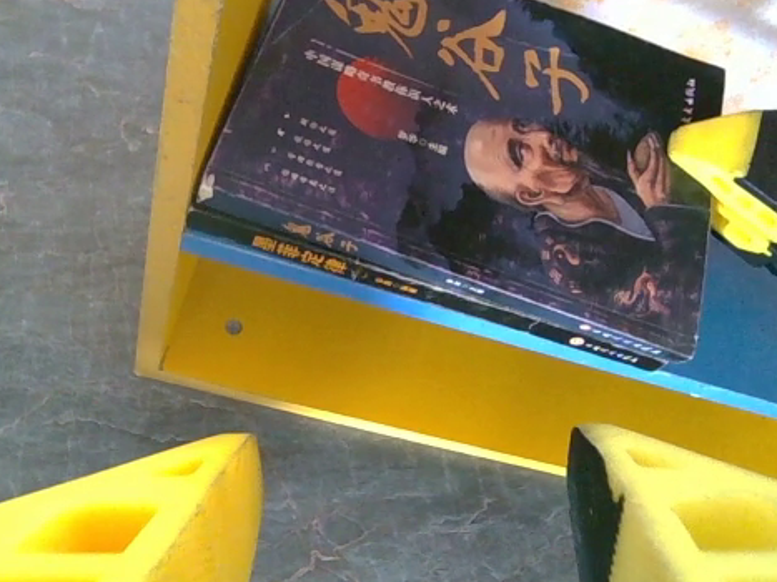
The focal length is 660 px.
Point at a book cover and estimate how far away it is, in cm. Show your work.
Location: (468, 133)
Edge pixels: (255, 57), (707, 215)
Size in the image = sqrt((707 - 255)^2 + (215 - 57)^2) = 479 px
Physical size: about 21.0 cm
Distance = focal length * physical size / size in the image = 660 * 21.0 / 479 = 28.9 cm
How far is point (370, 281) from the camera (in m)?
0.262
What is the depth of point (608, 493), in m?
0.076
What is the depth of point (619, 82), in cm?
31.5
